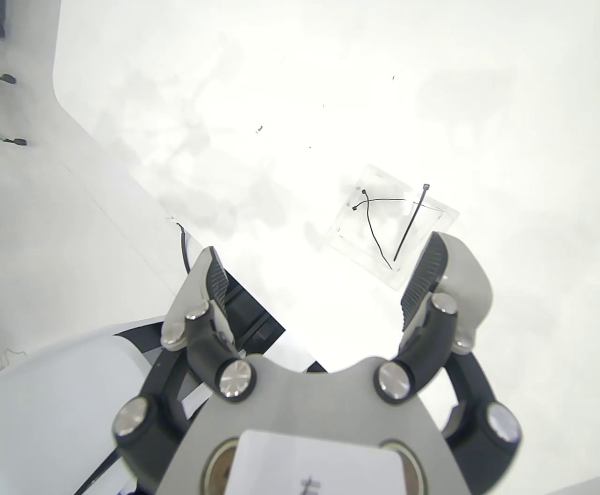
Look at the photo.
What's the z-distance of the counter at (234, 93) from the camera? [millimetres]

281

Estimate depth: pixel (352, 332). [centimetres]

27.6

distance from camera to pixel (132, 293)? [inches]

63.2

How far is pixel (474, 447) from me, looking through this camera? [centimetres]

5.5

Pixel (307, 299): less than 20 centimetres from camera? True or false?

False.

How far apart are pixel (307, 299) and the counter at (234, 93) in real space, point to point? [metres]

0.299

